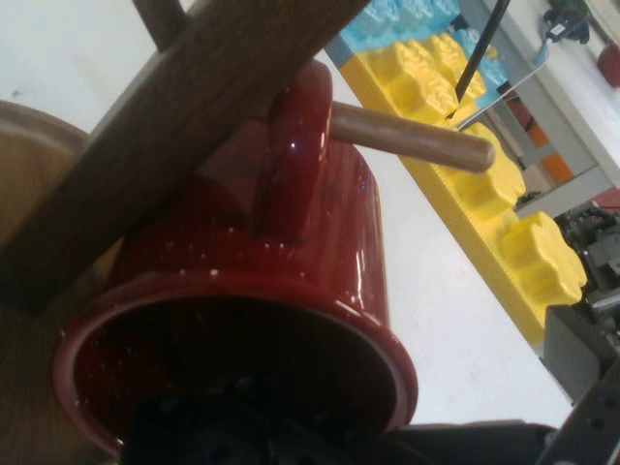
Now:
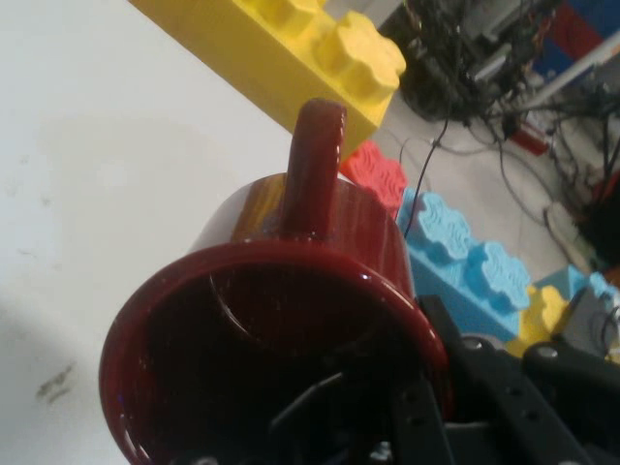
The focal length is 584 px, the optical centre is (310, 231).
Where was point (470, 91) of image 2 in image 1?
[586, 318]
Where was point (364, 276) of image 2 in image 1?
moved
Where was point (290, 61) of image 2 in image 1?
[474, 242]
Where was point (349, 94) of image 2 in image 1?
[525, 292]
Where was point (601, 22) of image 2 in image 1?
out of view
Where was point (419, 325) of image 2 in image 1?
moved
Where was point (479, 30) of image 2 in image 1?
[604, 261]
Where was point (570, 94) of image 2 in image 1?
out of view
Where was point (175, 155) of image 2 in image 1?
[420, 312]
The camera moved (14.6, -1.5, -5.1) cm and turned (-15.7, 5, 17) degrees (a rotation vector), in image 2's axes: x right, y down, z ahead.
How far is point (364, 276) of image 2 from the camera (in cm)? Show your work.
Match in image 1: it moved, so can't triangulate
Estimated depth ≈ 12.9 cm
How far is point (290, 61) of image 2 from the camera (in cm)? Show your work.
Match in image 1: (474, 242)
Lens distortion: small
With the camera's turn undone = (474, 242) rotated by (15.7, -5, -17) degrees = (398, 39)
Parallax in x = 398 - 290 = 108 px
Pixels from centre = 398 - 310 = 88 px
Depth = (focal length · move right - pixels from centre · move ahead) / parallax = (584 · 14.6 - 88 · (-5.1)) / 108 = (8526.4 - (-448.8)) / 108 = 8975.2 / 108 = 83.1 cm
